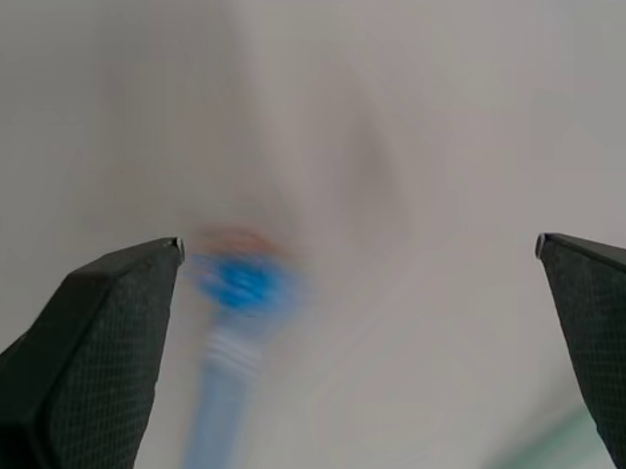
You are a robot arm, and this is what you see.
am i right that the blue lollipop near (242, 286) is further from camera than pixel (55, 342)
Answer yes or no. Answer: yes
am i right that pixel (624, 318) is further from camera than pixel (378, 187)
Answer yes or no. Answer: no
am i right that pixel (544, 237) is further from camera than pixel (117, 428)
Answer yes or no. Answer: yes
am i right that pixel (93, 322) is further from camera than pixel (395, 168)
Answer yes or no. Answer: no
